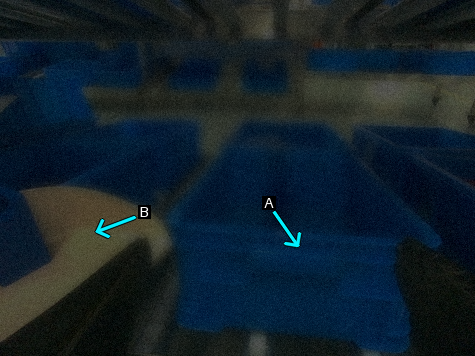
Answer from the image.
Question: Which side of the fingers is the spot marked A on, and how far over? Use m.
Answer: right 0.050

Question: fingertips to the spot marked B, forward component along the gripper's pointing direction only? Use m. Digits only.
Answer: 0.193

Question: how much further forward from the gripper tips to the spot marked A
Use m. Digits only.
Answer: 0.180

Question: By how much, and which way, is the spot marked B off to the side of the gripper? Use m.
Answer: left 0.181

